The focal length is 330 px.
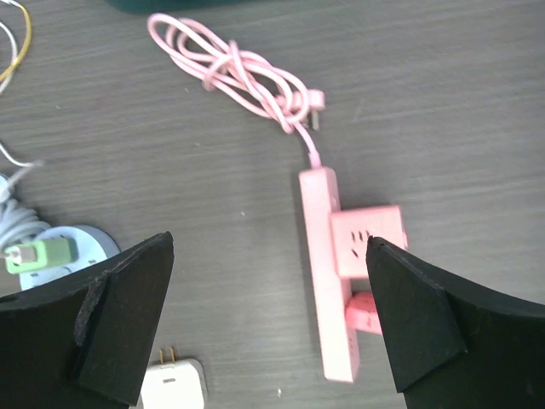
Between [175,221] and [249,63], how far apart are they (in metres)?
0.182

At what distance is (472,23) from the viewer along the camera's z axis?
35.3 cm

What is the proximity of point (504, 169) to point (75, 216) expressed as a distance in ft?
1.542

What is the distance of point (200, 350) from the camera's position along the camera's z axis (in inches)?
14.17

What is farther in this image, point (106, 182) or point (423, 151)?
point (106, 182)

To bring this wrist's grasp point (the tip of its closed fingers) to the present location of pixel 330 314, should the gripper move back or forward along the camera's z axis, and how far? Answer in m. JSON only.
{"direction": "forward", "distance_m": 0.157}

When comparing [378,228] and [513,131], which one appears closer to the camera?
[378,228]

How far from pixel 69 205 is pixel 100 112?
0.113 m

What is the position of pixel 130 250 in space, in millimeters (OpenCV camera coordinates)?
(-53, 17, 124)

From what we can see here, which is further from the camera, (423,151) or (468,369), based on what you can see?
(423,151)

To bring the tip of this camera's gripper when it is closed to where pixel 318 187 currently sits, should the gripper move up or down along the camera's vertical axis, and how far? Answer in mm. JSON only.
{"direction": "up", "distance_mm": 34}

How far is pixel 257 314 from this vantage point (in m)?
0.357

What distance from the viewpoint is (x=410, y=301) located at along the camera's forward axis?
0.101 m

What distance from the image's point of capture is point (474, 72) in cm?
35.1

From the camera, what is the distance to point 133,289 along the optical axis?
110 millimetres

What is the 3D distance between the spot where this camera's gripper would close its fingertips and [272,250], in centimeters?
21.1

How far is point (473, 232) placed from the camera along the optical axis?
34.4 centimetres

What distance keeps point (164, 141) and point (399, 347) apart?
1.084ft

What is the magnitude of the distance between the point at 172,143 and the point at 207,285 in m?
0.161

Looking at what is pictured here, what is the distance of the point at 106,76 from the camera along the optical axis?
380mm

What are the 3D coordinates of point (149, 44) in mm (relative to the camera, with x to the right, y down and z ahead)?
(-142, -182, 378)

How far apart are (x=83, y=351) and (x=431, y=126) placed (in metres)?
0.364

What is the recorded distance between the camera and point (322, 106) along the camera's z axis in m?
0.332

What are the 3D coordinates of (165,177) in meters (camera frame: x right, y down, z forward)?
(-0.120, -0.029, 0.370)

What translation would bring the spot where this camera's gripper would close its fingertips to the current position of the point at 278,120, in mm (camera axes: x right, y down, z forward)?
(8, -99, 173)

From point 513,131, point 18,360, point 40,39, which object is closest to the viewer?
point 18,360

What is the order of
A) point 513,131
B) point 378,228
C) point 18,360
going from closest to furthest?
point 18,360 → point 378,228 → point 513,131
